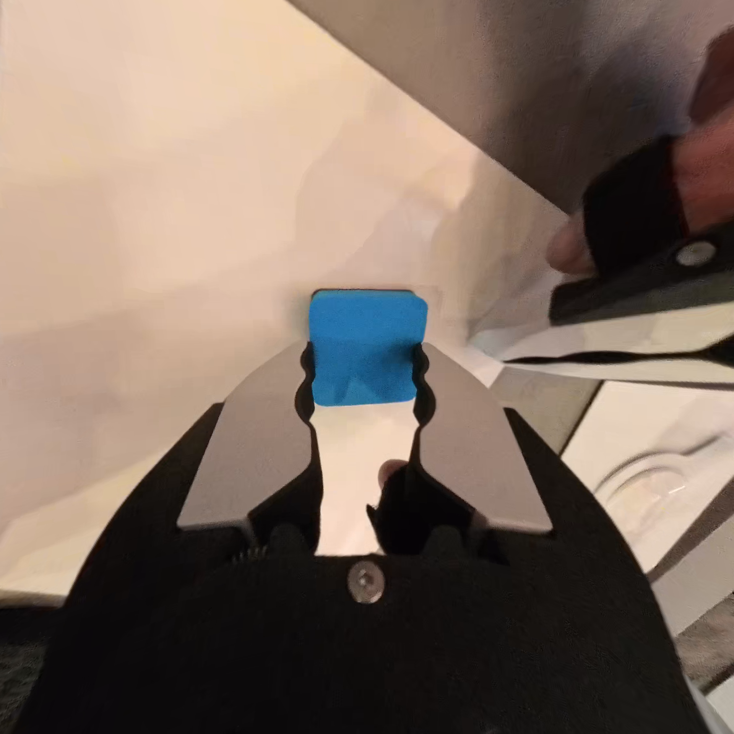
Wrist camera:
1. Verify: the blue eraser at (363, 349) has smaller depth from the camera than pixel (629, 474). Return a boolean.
True
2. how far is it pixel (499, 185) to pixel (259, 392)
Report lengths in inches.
5.2
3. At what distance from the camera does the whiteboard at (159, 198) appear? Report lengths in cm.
11.8
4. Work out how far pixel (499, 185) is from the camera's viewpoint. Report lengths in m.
0.135
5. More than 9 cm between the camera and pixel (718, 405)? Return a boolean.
True
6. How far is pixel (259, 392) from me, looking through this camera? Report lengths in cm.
9.7
